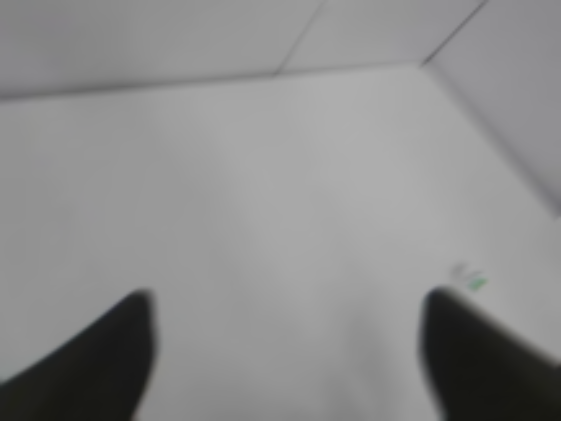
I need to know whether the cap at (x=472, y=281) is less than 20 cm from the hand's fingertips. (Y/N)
N

